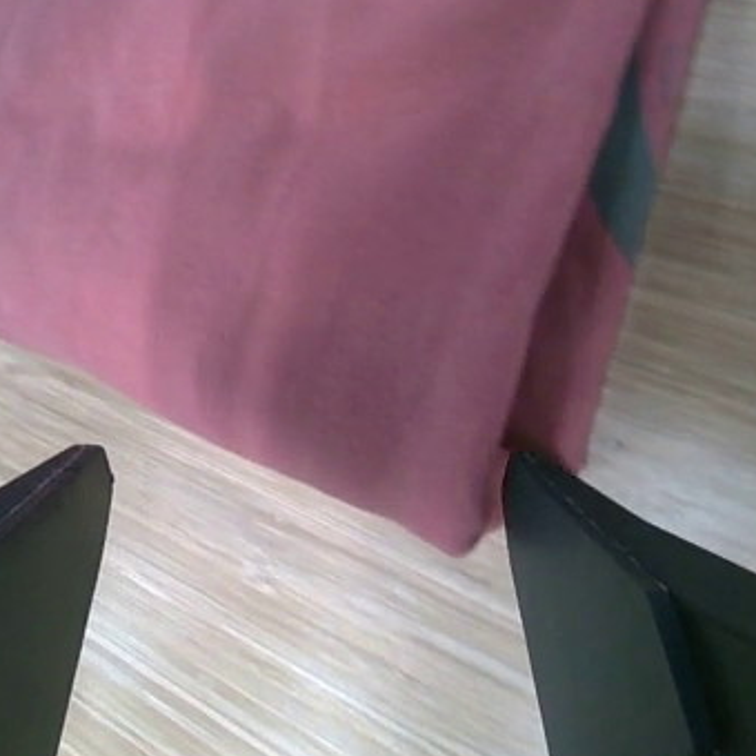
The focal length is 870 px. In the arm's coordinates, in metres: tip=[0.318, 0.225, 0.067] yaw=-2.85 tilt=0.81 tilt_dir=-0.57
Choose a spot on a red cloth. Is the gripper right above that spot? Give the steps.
Red cloth: at (252, 112)
Where the gripper would land: (362, 431)
Gap right in the picture ~ -0.034 m
Gap up in the picture ~ 0.058 m
Picture right, in the arm's axes = (cos(yaw), sin(yaw)) = (cos(-2.85), sin(-2.85)) = (-0.958, -0.287)
Picture up, in the arm's axes = (-sin(yaw), cos(yaw)) = (0.287, -0.958)
Move = gap right * picture right + gap up * picture up = -0.034 * (-0.958, -0.287) + 0.058 * (0.287, -0.958) = (0.049, -0.046) m
Target = tip + move = (0.318, 0.225) + (0.049, -0.046) = (0.367, 0.179) m
Length of the move = sqrt(0.049**2 + (-0.046)**2) = 0.067 m
Lined up (within 0.02 m)? 0.067 >= 0.02, so no
